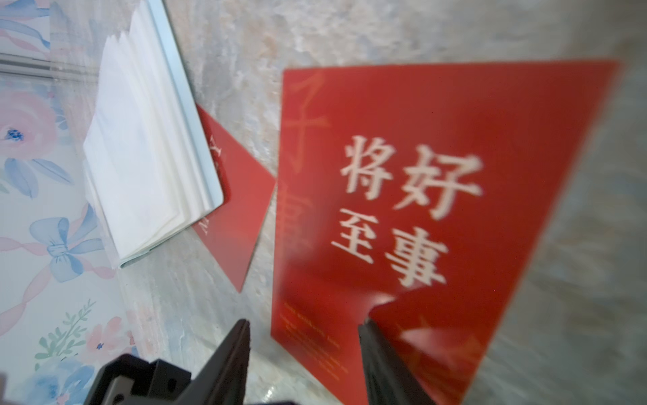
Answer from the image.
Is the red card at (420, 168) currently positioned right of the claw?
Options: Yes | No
Yes
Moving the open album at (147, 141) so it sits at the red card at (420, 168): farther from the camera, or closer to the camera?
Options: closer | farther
closer
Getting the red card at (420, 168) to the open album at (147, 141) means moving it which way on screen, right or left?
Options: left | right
left
